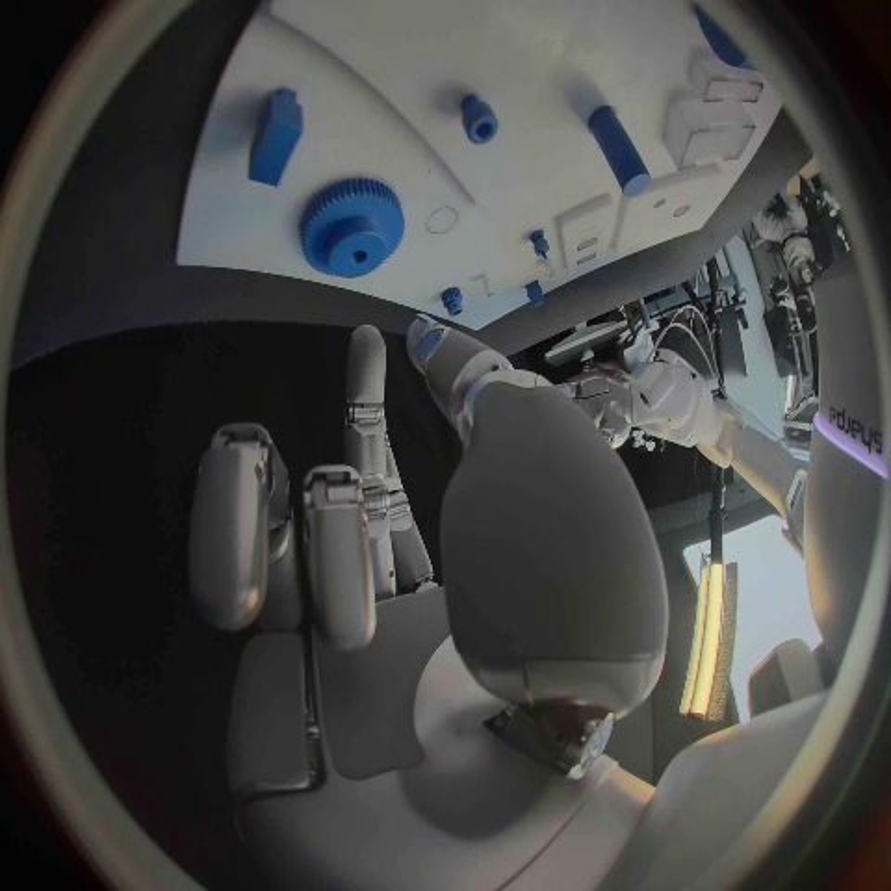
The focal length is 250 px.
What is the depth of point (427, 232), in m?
0.163
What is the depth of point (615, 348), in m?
1.566
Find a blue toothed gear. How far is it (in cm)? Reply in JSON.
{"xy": [351, 227], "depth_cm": 11.0}
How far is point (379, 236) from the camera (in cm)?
11.9
